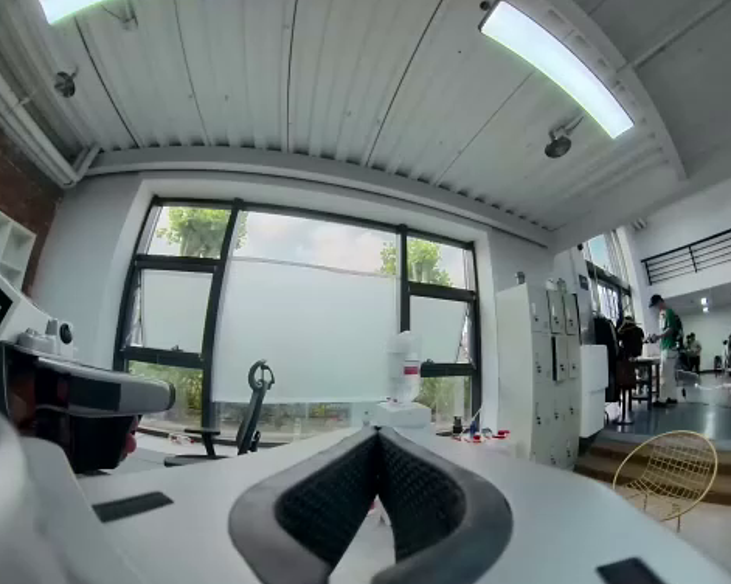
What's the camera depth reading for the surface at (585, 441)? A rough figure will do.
Approx. 1.6 m
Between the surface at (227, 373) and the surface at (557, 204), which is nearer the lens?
The surface at (227, 373)
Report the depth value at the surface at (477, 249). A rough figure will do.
Approx. 2.5 m
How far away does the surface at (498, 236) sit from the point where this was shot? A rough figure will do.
Approx. 2.4 m
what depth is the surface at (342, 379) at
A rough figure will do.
Approx. 1.9 m
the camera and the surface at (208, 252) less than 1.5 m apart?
No
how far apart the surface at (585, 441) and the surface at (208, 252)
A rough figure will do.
Approx. 4.2 m
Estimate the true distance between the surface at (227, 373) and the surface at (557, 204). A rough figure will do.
Approx. 3.7 m
